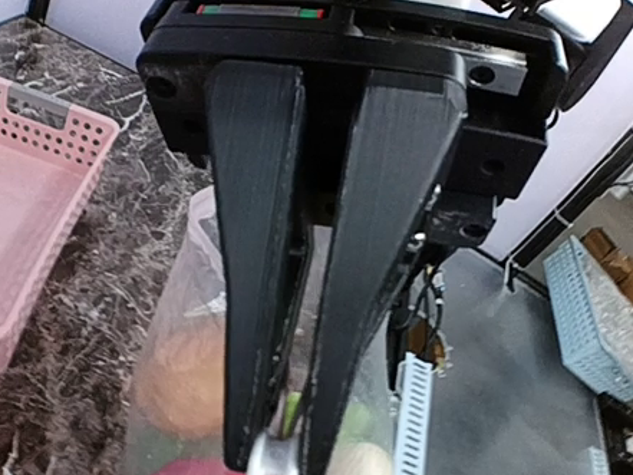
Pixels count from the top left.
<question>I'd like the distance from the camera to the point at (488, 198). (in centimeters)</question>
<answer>approx. 13.2 cm</answer>
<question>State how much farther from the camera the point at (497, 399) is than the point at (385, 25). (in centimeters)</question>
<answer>approx. 51.3 cm</answer>
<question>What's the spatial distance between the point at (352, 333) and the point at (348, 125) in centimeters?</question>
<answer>approx. 4.6 cm</answer>
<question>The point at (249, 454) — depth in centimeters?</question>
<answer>approx. 8.6 cm</answer>
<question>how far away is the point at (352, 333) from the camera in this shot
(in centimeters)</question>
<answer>approx. 8.6 cm</answer>
